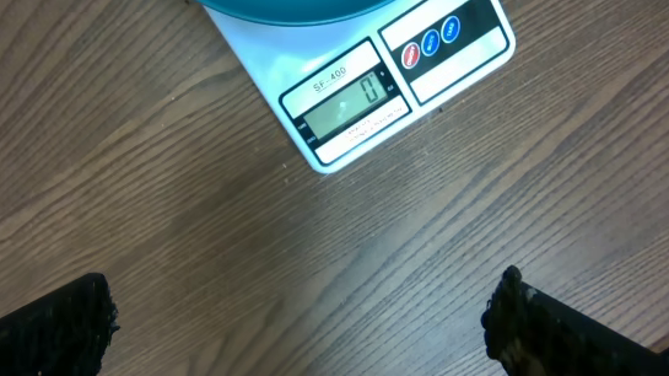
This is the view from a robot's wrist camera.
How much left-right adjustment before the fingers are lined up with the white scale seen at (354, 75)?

2.9cm to the right, more or less.

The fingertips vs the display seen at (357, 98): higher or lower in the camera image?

In the camera image, the fingertips appear lower than the display seen at (357, 98).

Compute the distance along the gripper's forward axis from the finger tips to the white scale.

17.4cm more.

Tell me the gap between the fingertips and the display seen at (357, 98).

Estimated at 17.5cm.

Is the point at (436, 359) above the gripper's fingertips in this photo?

No.

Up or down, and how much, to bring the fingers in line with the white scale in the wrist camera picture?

0.8cm up in the tool frame.

